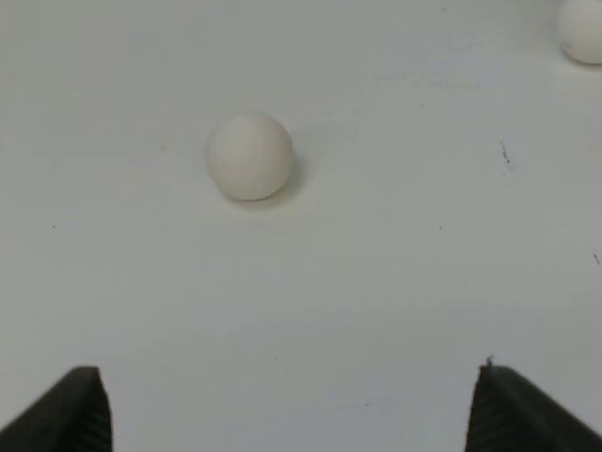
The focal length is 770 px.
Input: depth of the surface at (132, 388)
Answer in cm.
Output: 28.4 cm
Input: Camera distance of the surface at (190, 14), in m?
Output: 0.486 m
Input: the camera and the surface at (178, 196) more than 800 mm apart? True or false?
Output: false
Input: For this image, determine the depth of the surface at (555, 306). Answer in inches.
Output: 11.4 in
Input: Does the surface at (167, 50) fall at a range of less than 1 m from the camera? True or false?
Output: true
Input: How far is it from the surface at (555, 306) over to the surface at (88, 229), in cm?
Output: 20.2 cm
